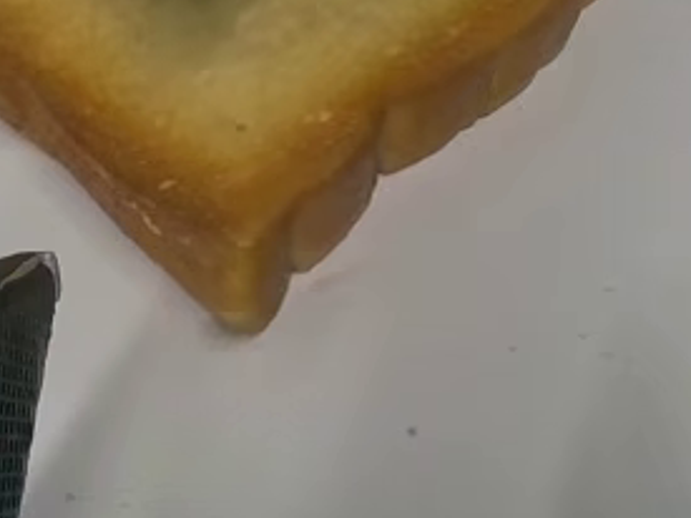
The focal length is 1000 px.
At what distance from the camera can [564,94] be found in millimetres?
190

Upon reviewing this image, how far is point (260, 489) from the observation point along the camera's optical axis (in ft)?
0.482

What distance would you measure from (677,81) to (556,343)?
0.065 metres

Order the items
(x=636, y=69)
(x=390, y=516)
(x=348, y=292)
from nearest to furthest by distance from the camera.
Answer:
1. (x=390, y=516)
2. (x=348, y=292)
3. (x=636, y=69)

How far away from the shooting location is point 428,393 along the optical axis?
0.155 meters

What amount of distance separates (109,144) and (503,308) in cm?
6.9

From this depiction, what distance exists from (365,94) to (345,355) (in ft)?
0.140

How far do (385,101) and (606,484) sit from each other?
0.068m

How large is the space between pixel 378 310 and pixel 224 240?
31 mm

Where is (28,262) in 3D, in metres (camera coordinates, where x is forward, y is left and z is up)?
(0.095, 0.031, 0.000)

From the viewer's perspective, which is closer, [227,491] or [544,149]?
[227,491]

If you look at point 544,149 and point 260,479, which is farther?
point 544,149

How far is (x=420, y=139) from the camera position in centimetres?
17.6

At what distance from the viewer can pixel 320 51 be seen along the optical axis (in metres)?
0.168

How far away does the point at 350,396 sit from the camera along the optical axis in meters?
0.155

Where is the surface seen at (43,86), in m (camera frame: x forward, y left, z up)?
(0.166, 0.051, 0.029)

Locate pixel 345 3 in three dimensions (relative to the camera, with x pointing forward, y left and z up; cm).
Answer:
(17.4, 0.0, 4.5)

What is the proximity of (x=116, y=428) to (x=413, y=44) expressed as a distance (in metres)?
0.080

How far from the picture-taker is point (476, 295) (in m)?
0.165

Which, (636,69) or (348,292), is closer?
(348,292)

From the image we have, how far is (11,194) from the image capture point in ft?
0.591

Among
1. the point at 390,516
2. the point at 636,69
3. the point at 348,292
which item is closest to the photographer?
the point at 390,516

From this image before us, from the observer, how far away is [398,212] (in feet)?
0.575
